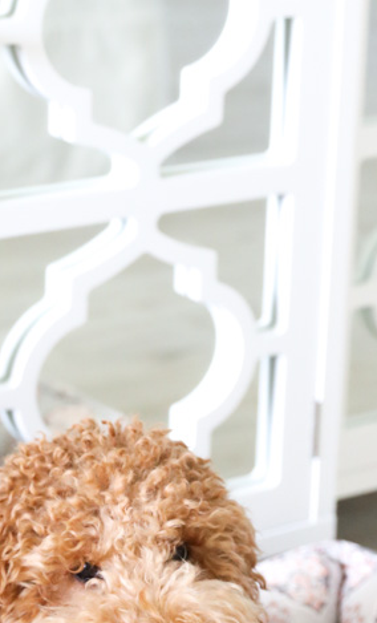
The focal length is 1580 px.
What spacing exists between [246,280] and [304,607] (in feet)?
1.13

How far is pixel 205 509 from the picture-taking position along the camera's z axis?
0.96m

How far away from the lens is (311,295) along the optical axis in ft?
5.30

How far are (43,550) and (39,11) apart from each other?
0.59m

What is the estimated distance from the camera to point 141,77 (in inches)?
74.0

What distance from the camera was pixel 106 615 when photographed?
881 millimetres

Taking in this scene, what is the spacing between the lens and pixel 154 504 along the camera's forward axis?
931 millimetres

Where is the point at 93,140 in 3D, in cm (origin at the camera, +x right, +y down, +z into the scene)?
(-9, -15, 142)

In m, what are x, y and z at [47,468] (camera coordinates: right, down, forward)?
(-0.09, 0.10, 0.96)

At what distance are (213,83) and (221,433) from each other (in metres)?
0.37

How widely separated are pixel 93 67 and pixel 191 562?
3.33 ft

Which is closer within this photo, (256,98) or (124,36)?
(256,98)

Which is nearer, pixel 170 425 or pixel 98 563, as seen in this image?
pixel 98 563

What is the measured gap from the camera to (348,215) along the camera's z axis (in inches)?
63.7

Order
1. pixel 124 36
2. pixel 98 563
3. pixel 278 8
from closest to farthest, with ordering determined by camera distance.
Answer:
pixel 98 563
pixel 278 8
pixel 124 36

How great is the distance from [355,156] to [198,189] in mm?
191

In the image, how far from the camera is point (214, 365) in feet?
5.24

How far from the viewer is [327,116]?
61.9 inches

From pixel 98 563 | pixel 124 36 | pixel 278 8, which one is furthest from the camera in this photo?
pixel 124 36

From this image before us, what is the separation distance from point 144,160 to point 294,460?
0.39 metres

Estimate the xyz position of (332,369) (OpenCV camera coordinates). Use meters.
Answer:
(0.15, 0.06, 1.65)

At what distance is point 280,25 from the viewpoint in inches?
60.6

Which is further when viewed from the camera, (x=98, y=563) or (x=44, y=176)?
(x=44, y=176)
